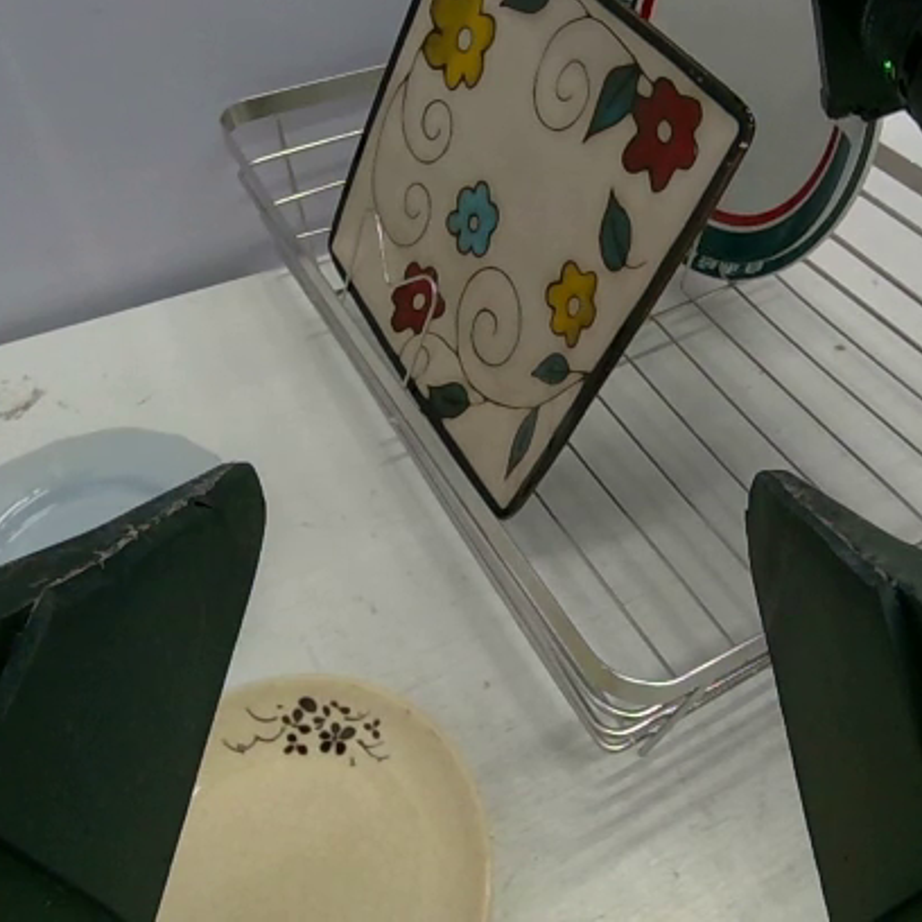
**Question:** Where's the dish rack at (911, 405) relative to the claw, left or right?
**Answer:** Right

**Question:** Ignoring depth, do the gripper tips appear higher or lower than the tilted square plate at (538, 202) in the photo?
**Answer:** Lower

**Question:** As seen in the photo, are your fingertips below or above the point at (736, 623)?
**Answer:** Above

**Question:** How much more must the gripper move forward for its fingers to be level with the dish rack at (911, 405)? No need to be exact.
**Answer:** 9 inches

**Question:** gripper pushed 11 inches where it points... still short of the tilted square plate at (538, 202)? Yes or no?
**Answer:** No

